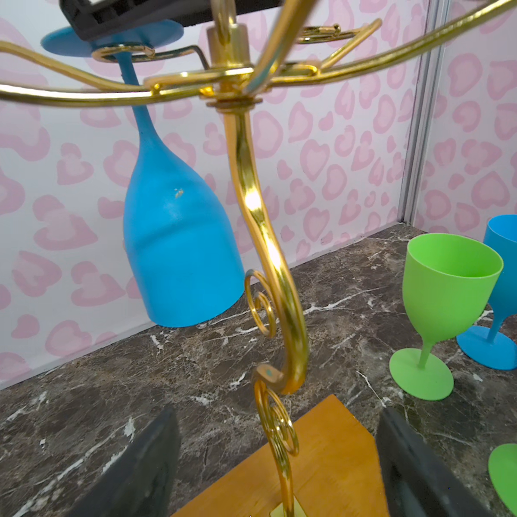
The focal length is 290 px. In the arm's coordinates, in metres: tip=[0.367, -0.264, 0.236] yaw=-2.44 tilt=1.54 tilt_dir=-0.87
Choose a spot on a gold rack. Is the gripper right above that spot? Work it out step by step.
Gold rack: at (230, 83)
Going straight down, the gripper lands: below the image
Offset right in the image ~ -0.006 m
Offset up in the image ~ 0.036 m
Image right, in the arm's axes = (cos(yaw), sin(yaw)) = (cos(-2.44), sin(-2.44)) = (-0.764, -0.645)
Image up, in the arm's axes = (-sin(yaw), cos(yaw)) = (0.645, -0.764)
Move = offset right * image right + offset up * image up = -0.006 * (-0.764, -0.645) + 0.036 * (0.645, -0.764) = (0.028, -0.024) m
Target = tip + move = (0.367, -0.264) + (0.028, -0.024) = (0.395, -0.288) m
Distance to move = sqrt(0.028**2 + (-0.024)**2) = 0.037 m
Lined up (within 0.02 m)? 0.037 >= 0.02, so no
